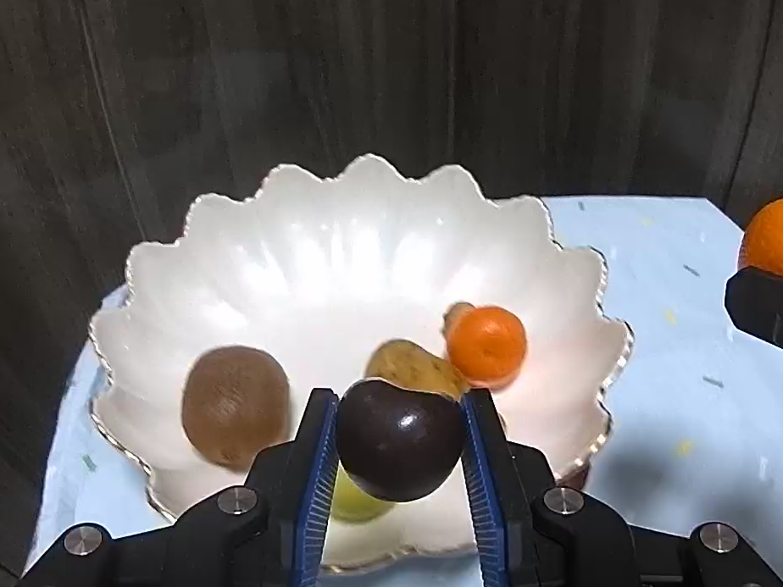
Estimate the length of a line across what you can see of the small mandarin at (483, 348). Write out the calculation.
True size ≈ 4.4 cm
Opposite edges: (446, 348), (527, 348)
Apparent size = 527 - 446 = 81 px
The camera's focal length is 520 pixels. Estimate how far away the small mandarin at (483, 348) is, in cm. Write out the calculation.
Depth = focal length · true size / apparent size = 520 · 4.4 / 81 = 28.2 cm
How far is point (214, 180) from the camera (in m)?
0.489
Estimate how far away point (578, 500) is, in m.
0.074
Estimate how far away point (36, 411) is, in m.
0.433
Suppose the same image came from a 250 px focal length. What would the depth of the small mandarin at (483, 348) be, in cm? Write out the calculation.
Depth = focal length · true size / apparent size = 250 · 4.4 / 81 = 13.6 cm
